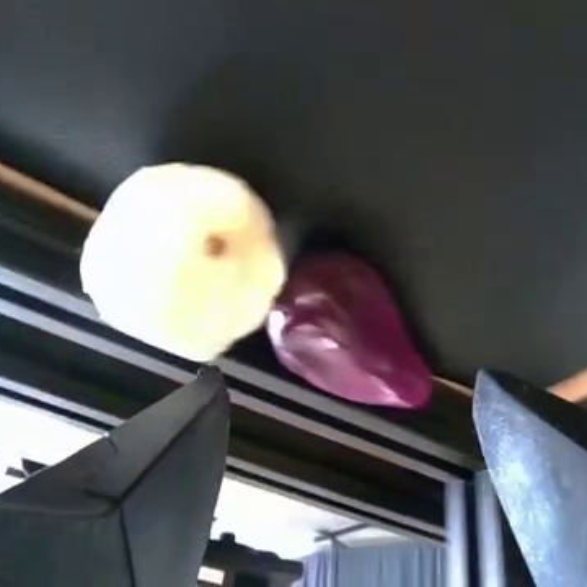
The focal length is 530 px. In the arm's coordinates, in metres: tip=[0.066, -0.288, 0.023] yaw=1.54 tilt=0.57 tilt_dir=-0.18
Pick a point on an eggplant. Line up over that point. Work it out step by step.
Eggplant: at (349, 333)
Going straight down, the gripper lands at: (359, 296)
Offset right in the picture ≈ -0.001 m
Offset up in the picture ≈ -0.006 m
Picture right, in the arm's axes = (cos(yaw), sin(yaw)) = (cos(1.54), sin(1.54)) = (0.031, 1.000)
Picture up, in the arm's axes = (-sin(yaw), cos(yaw)) = (-1.000, 0.031)
Move = offset right · picture right + offset up · picture up = -0.001 · (0.031, 1.000) + (-0.006) · (-1.000, 0.031) = (0.006, -0.001) m
New position = tip + move = (0.066, -0.288) + (0.006, -0.001) = (0.072, -0.289) m
Distance to move = √(0.006² + (-0.001)²) = 0.006 m
Already lined up (within 0.02 m)? 0.006 < 0.02, so yes
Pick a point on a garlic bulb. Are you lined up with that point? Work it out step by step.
Garlic bulb: at (181, 258)
Going straight down, the gripper lands at: (359, 296)
Offset right in the picture ≈ -0.036 m
Offset up in the picture ≈ 0.022 m
Picture right, in the arm's axes = (cos(yaw), sin(yaw)) = (cos(1.54), sin(1.54)) = (0.031, 1.000)
Picture up, in the arm's axes = (-sin(yaw), cos(yaw)) = (-1.000, 0.031)
Move = offset right · picture right + offset up · picture up = -0.036 · (0.031, 1.000) + 0.022 · (-1.000, 0.031) = (-0.023, -0.035) m
New position = tip + move = (0.066, -0.288) + (-0.023, -0.035) = (0.043, -0.323) m
Distance to move = √((-0.023)² + (-0.035)²) = 0.042 m
Lined up (within 0.02 m)? 0.042 ≥ 0.02, so no
